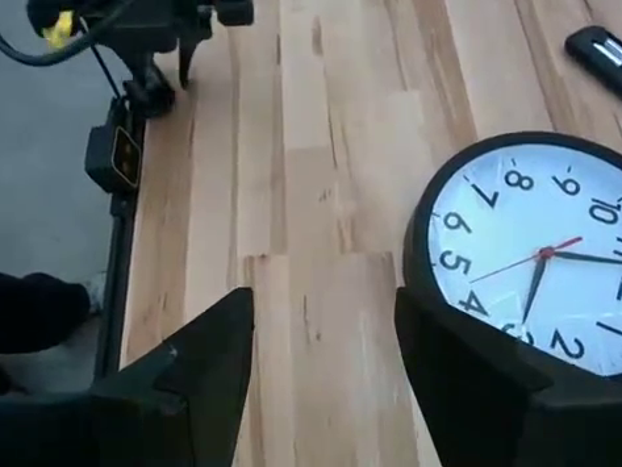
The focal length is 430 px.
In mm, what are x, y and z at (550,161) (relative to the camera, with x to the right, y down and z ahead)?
(194, -59, 355)

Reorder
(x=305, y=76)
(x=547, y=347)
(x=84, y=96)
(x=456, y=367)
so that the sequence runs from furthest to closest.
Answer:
(x=84, y=96), (x=305, y=76), (x=547, y=347), (x=456, y=367)

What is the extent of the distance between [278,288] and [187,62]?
0.255 m

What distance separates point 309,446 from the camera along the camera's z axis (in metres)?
0.311

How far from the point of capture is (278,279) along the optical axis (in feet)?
1.175

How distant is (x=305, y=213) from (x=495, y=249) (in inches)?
6.15

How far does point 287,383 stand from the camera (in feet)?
1.075

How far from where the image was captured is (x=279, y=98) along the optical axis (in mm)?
428

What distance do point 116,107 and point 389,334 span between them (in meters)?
0.318

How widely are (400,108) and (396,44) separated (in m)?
0.082

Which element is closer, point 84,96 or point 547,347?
point 547,347

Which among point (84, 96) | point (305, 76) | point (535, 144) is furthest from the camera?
point (84, 96)

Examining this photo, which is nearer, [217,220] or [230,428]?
[230,428]

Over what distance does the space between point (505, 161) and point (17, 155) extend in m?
1.640

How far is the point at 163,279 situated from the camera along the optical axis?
36.3 centimetres

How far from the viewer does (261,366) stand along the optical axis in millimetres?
333

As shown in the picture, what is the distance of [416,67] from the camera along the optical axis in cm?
43.3

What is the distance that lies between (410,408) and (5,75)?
1.954 metres

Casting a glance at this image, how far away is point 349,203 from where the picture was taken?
38.1cm

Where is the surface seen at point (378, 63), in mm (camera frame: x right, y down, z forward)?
(68, -173, 437)

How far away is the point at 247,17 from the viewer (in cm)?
32.7

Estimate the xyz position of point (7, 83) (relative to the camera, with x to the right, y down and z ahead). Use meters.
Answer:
(-1.183, -0.584, 1.581)
